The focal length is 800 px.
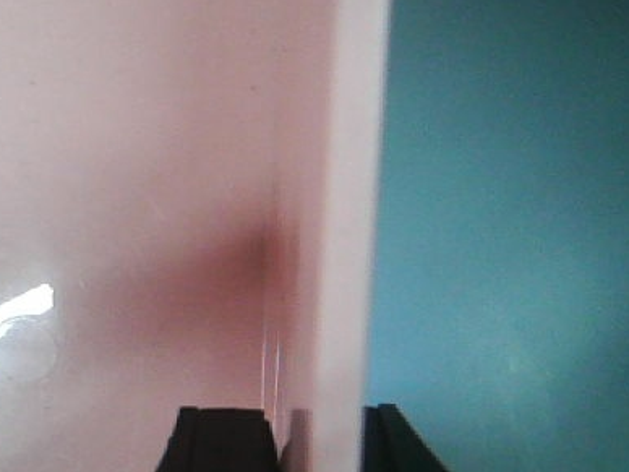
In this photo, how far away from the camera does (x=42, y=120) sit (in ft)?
0.56

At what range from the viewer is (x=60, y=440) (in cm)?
17.4

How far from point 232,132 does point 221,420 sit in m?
0.08

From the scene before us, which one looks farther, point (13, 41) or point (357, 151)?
point (13, 41)

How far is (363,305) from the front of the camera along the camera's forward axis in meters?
0.10

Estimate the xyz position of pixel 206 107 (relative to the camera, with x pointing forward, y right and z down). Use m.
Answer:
(0.173, -0.023, -0.028)

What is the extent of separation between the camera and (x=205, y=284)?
0.17m

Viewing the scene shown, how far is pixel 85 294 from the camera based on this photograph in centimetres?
17.7

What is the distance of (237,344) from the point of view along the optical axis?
0.17 meters

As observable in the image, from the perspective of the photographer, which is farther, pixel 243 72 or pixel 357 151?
pixel 243 72

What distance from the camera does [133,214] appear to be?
0.18 meters

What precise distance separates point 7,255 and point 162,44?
0.06 metres

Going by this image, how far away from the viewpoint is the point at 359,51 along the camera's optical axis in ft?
0.33

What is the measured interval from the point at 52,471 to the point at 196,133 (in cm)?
8.0

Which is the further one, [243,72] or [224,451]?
[243,72]

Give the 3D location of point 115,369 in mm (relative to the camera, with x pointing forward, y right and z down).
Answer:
(175, -44, 29)

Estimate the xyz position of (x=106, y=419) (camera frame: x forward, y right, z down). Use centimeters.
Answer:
(17.4, -4.6, 4.0)

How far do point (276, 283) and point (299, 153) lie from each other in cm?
3.7

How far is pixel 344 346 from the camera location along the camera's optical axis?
0.10 meters

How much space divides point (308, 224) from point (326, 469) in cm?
3.9

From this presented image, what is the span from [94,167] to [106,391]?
0.05m
